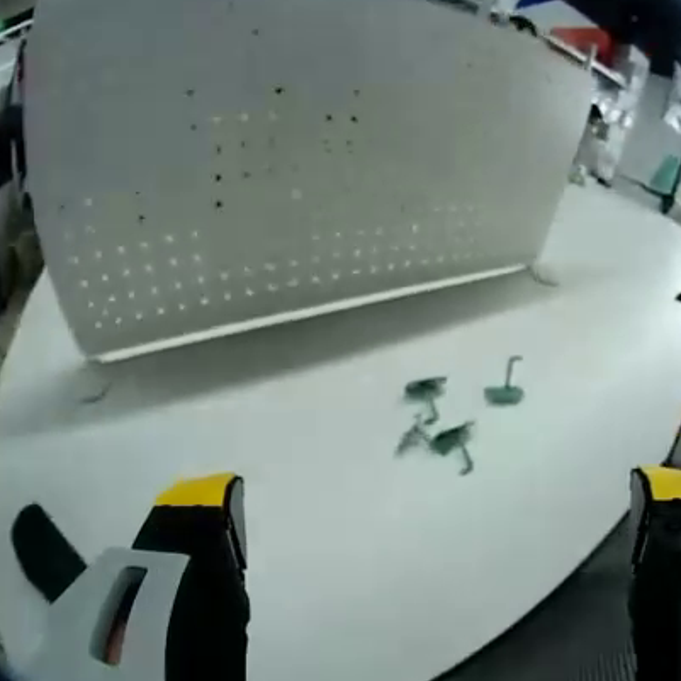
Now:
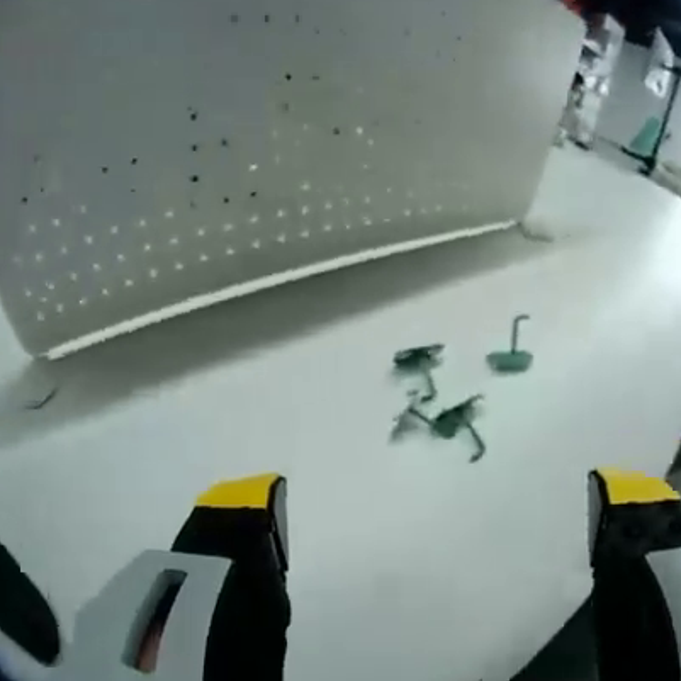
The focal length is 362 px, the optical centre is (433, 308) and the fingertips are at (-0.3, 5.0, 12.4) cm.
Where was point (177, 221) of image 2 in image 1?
[206, 264]
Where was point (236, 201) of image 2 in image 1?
[258, 250]
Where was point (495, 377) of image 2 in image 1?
[489, 408]
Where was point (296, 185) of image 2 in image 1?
[314, 237]
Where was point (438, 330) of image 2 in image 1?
[445, 364]
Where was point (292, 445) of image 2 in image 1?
[311, 453]
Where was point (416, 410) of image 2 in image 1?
[420, 430]
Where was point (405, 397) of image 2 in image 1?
[411, 419]
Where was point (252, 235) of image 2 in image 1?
[267, 280]
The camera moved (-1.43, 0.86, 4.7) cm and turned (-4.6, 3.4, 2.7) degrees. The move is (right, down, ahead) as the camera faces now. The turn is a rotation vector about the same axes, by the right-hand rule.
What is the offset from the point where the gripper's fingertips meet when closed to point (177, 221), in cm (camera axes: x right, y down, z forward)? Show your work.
Match in image 1: (206, 264)
Lens distortion: too large to triangulate
Depth by eye ≈ 23.7 cm
Right of the camera ≈ -21.0 cm
Down from the camera ≈ -7.1 cm
Offset = (right, down, depth) − fingertips = (-21.0, -7.1, 23.7) − (-0.3, 5.0, 12.4) = (-20.7, -12.1, 11.3) cm
Is that point where the fingertips would close? no
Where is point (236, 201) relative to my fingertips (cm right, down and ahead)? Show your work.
Match in image 1: (258, 250)
Lens distortion: too large to triangulate
Depth by eye ≈ 26.7 cm
Right of the camera ≈ -16.8 cm
Down from the camera ≈ -9.2 cm
Offset = (right, down, depth) − fingertips = (-16.8, -9.2, 26.7) − (-0.3, 5.0, 12.4) = (-16.5, -14.2, 14.3) cm
Is that point where the fingertips would close? no
